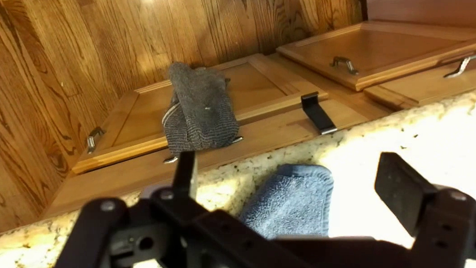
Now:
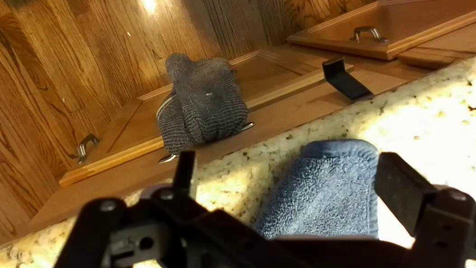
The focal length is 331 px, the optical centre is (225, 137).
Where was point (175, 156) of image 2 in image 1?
[177, 158]
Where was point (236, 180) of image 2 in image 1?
[227, 186]
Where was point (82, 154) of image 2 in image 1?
[91, 146]
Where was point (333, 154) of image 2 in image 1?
[299, 174]
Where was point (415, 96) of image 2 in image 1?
[363, 136]
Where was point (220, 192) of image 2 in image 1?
[214, 193]
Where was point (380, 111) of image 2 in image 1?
[337, 144]
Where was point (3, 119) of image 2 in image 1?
[1, 97]
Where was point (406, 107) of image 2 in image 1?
[356, 142]
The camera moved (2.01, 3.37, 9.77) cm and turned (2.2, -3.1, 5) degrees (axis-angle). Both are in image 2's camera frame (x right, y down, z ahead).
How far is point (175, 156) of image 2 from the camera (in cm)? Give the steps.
In image 1: (177, 158)
Lens distortion: small
With the camera's turn undone = (177, 158) rotated by (-2.2, 3.1, -5) degrees = (198, 174)
Disparity in x = 198 - 175 = 23 px
Pixels from centre = 198 - 225 = -27 px
Depth = (focal length × move right - pixels from centre × move ahead) / disparity = (331 × 2.01 - (-27) × 9.77) / 23 = (665.31 - (-263.79)) / 23 = 929.1 / 23 = 40.4 cm
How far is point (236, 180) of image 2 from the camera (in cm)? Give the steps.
In image 1: (227, 186)
Lens distortion: small
With the camera's turn undone = (227, 186) rotated by (-2.2, 3.1, -5) degrees = (250, 198)
Disparity in y = 198 - 180 = 18 px
Pixels from centre = 198 - 137 = 61 px
Depth = (focal length × move down - pixels from centre × move ahead) / disparity = (331 × 3.37 - 61 × 9.77) / 18 = (1115.47 - 595.97) / 18 = 519.5 / 18 = 28.9 cm
